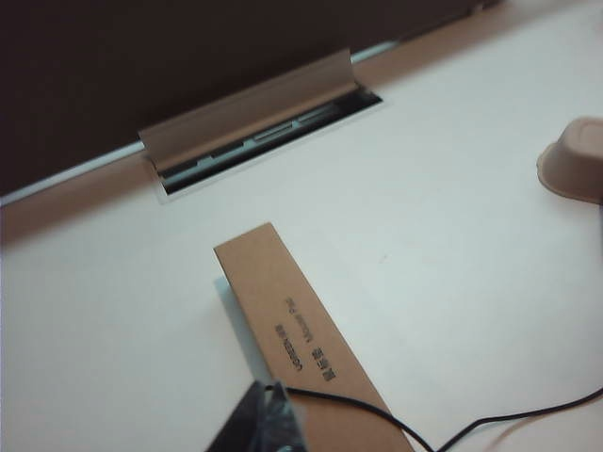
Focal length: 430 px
Relative to the camera, the surface at (x=471, y=413) sits at a depth of 362 mm.
Relative to the camera, the surface at (x=29, y=45) sits at a depth of 534 mm.
Relative to the camera, the surface at (x=328, y=98) sits at a depth of 739 mm.
Relative to the camera, the surface at (x=518, y=234) sits at a depth of 480 mm.
Relative to the camera, the surface at (x=77, y=263) sits at a depth of 553 mm.
